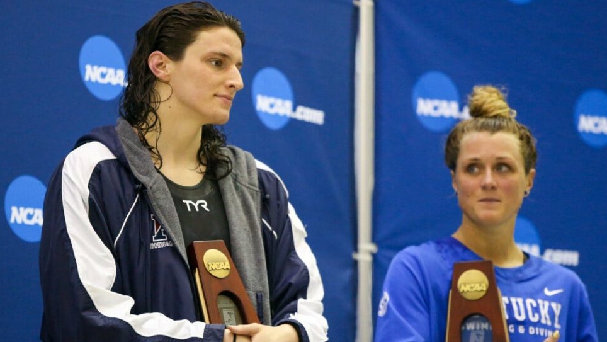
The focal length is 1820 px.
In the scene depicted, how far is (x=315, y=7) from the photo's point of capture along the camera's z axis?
666cm

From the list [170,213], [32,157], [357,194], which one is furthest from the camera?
[357,194]

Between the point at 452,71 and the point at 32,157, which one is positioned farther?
the point at 452,71

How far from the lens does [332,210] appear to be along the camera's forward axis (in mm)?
6617

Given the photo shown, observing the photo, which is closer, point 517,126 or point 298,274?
point 298,274

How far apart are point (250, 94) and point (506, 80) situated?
1.38 m

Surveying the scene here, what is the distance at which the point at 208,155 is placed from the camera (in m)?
4.57

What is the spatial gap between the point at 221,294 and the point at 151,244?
21 centimetres

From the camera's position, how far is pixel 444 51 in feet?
23.1

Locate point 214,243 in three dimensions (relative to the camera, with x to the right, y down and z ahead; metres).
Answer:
(-0.21, 0.17, 4.23)

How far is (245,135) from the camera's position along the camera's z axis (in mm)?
6222

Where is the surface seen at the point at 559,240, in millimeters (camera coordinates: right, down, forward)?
(1007, 275, 7178)

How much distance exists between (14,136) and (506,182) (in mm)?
1390

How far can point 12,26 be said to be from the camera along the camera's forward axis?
5111mm

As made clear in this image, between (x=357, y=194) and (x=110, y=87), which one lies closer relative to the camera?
(x=110, y=87)

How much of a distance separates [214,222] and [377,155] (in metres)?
2.53

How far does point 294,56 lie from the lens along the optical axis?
21.4 feet

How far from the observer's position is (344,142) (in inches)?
266

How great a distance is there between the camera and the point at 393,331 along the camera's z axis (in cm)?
474

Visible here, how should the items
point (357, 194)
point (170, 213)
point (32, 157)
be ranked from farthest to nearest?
point (357, 194), point (32, 157), point (170, 213)

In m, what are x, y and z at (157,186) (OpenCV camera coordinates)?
(-0.33, 0.04, 4.16)

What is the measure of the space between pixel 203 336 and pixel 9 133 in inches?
57.3

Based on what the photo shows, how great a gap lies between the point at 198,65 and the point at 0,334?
42.1 inches
